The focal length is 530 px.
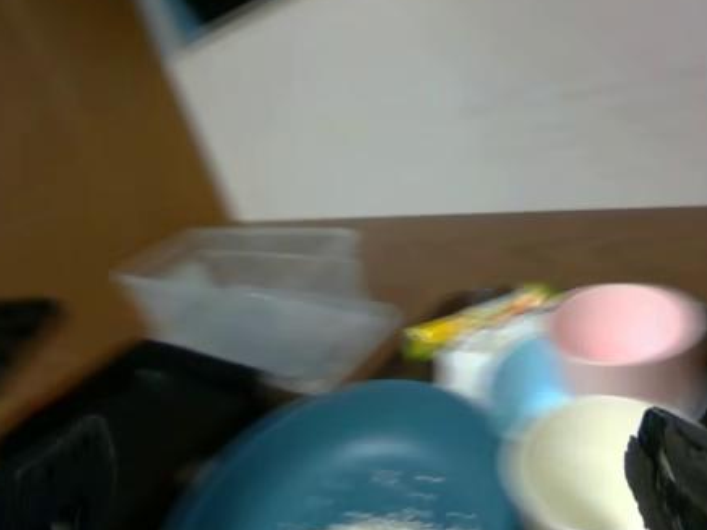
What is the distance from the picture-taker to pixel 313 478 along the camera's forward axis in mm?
364

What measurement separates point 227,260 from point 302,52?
0.34m

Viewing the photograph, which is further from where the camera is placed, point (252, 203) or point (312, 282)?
point (252, 203)

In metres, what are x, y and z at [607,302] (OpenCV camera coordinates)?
(0.151, 0.022, 0.310)

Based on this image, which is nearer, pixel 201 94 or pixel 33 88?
pixel 33 88

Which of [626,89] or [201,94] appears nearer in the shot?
[626,89]

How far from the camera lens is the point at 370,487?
1.136 feet

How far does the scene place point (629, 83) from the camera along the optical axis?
0.53m

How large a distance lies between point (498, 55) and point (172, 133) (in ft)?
2.26

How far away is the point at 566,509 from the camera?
221mm

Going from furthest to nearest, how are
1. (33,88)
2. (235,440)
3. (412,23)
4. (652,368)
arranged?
(33,88), (412,23), (235,440), (652,368)

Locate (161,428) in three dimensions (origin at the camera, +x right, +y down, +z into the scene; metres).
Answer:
(-0.181, 0.155, 0.498)

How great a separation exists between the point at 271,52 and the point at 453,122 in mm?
338

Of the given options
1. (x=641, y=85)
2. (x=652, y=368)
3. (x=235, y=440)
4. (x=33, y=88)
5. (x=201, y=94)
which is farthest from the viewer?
(x=201, y=94)

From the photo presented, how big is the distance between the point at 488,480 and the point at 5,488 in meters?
0.27

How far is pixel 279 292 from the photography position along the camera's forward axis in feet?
2.18

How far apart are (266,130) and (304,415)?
26.61 inches

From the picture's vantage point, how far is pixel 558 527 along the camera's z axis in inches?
7.44

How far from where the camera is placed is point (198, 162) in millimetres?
1094

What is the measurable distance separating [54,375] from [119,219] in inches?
14.33

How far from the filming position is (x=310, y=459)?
14.56 inches

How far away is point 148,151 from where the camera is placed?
1018 mm

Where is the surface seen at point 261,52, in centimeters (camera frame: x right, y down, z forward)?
(-14.9, -34.6, 85.8)
